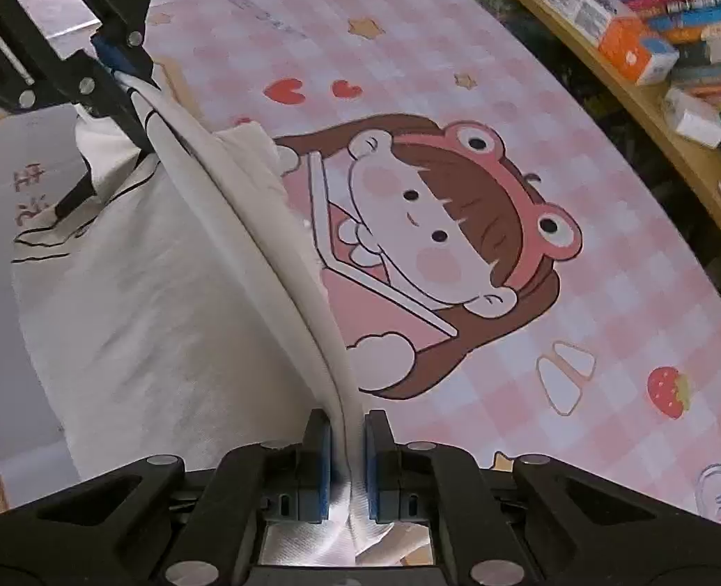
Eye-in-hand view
Distance from camera: which is greater, the spot at <106, 123> or the spot at <538, 505>? Format: JSON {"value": "spot at <106, 123>"}
the spot at <657, 135> further from lens than the spot at <437, 41>
Format: JSON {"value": false}
Depth of the spot at <509, 81> from the viewer in centimeters? Format: JSON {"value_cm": 43.8}
Work out how far the spot at <365, 3> is from the camera's viewpoint. [centimeters] Format: JSON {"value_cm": 47.3}
How far off is the spot at <390, 20> from whoever took this picture in centimeters? Format: JSON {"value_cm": 46.2}
The spot at <538, 505> to the spot at <365, 3>, how far in centimeters? Format: JSON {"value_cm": 51.7}
I'm wondering how far the spot at <106, 123> is from the spot at <390, 20>. [centimeters] Format: JSON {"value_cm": 34.8}
